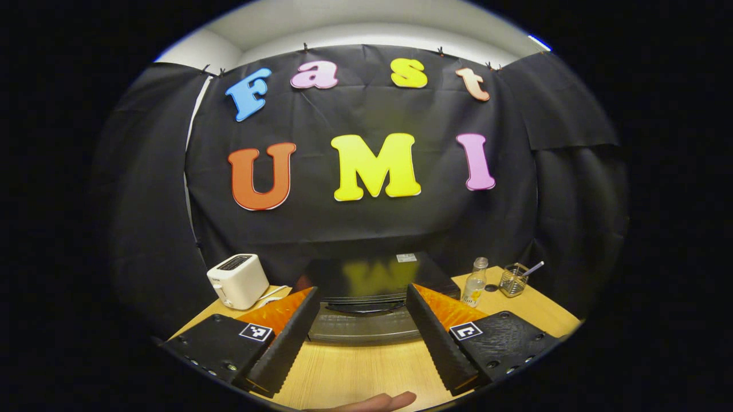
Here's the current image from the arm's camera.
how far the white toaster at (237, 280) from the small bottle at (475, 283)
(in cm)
The distance is about 66.0 cm.

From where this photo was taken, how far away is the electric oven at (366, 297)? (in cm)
Close to 28.0 cm.

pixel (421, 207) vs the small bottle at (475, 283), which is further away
I'd go with pixel (421, 207).

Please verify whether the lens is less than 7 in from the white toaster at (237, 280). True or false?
false

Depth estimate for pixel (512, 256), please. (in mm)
I'd estimate 740 mm.

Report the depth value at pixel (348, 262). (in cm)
Looks like 44.7 cm.

